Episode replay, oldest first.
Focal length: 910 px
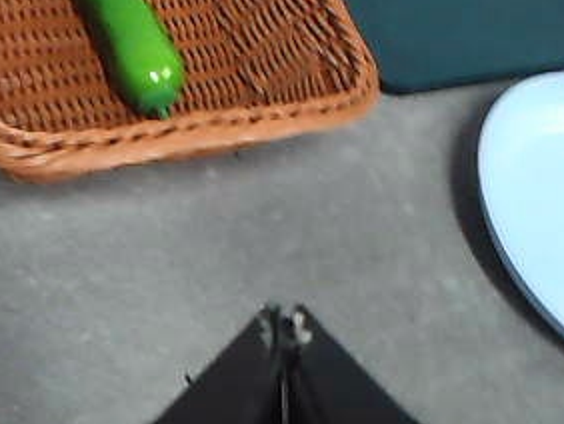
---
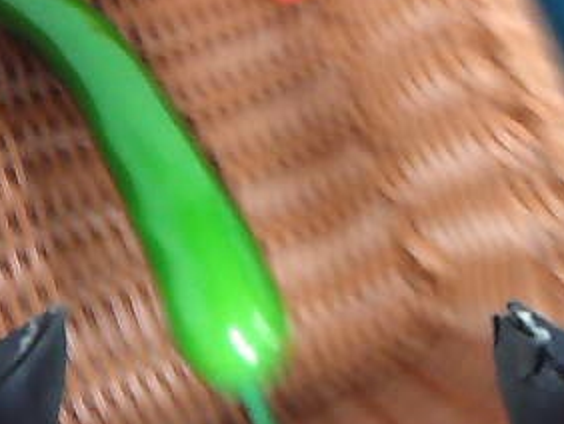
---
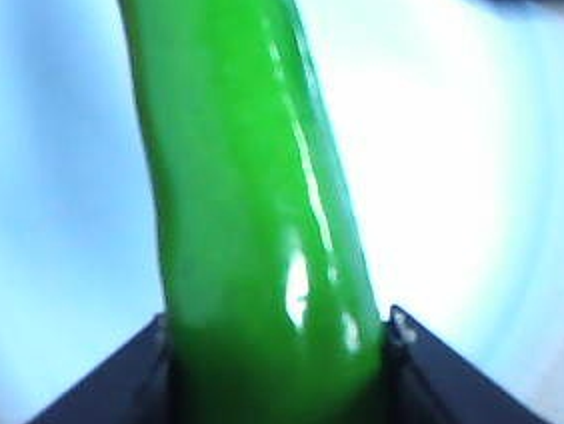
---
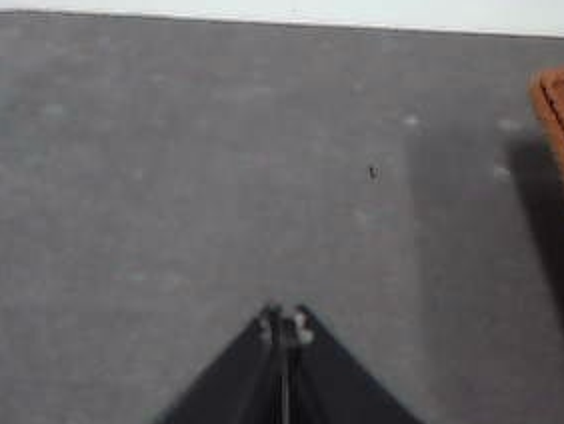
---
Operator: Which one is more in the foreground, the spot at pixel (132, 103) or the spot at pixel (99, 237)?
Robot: spot at pixel (99, 237)
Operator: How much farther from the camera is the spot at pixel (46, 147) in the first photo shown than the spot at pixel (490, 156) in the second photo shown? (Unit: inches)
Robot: 3.7
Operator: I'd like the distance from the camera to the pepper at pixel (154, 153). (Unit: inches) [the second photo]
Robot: 9.1
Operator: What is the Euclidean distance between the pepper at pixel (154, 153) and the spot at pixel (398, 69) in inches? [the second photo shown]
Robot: 3.0
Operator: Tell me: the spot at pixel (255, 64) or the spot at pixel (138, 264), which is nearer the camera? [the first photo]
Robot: spot at pixel (138, 264)
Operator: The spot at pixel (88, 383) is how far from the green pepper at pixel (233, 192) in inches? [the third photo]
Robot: 1.1
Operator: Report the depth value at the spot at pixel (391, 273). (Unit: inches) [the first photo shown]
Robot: 17.5
